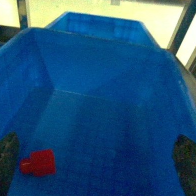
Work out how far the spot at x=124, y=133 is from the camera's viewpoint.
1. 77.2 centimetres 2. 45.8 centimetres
2
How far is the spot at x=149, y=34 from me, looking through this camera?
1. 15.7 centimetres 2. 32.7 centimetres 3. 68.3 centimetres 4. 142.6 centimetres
3
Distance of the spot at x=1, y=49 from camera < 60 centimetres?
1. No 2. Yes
2
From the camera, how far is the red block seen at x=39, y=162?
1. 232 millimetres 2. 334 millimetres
2
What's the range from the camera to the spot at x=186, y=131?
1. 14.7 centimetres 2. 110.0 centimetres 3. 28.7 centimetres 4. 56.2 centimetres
3
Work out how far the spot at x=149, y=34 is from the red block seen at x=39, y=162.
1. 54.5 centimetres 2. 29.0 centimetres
1
